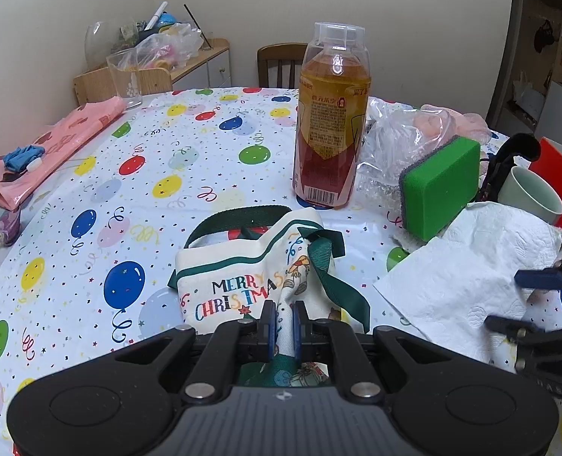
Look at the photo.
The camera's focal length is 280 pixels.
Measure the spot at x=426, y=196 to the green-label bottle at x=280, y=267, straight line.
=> not found
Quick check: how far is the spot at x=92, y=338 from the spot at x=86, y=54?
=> 0.797 m
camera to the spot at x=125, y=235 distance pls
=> 0.270 m
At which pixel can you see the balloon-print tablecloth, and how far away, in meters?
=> x=142, y=169, 0.360 m
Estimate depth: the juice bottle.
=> 0.228 m
